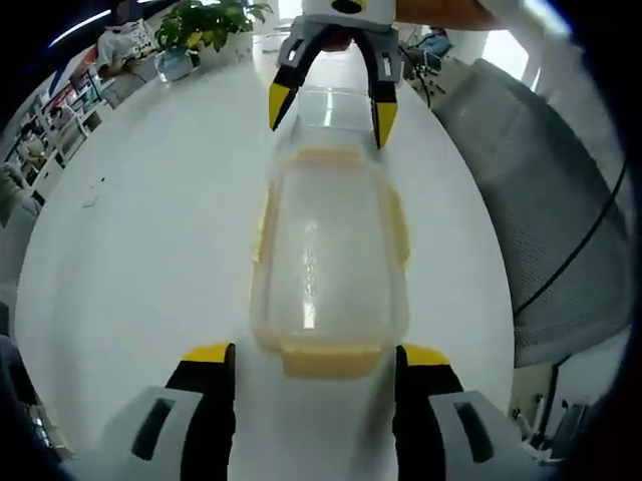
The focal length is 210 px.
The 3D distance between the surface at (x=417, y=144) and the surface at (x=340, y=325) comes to 24.5 centimeters.
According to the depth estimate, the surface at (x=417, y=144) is 23.7 centimeters from the camera.
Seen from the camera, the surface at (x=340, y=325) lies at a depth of 14.0 centimeters.
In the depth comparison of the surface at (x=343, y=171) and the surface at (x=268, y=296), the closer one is the surface at (x=268, y=296).
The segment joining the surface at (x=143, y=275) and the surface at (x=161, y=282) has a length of 2.7 centimeters.
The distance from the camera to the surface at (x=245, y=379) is 12.1 centimeters.
